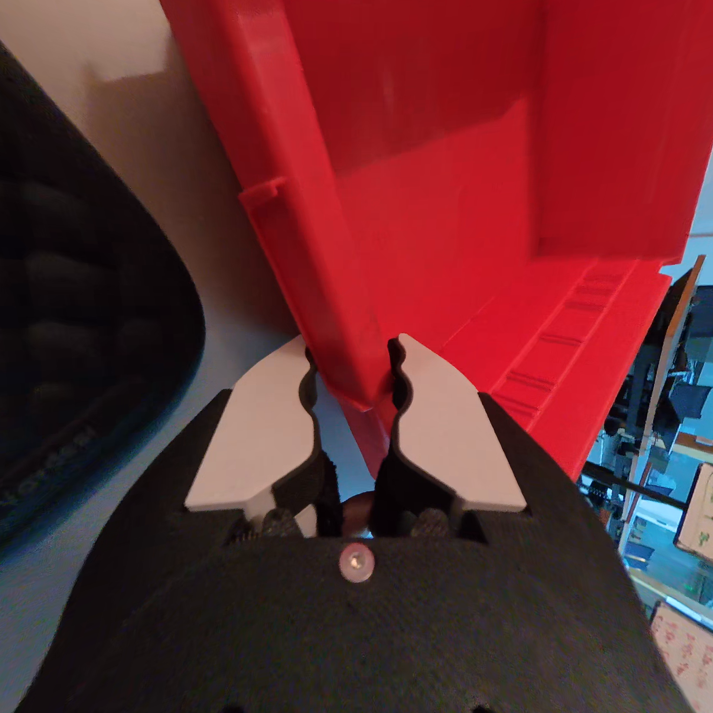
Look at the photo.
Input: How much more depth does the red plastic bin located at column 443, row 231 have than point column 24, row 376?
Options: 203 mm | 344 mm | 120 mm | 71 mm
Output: 120 mm
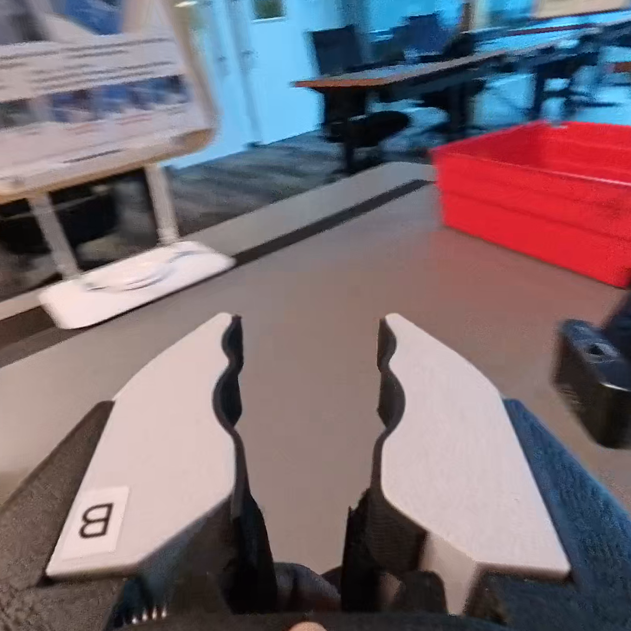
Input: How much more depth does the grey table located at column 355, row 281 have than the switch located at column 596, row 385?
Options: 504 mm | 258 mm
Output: 258 mm
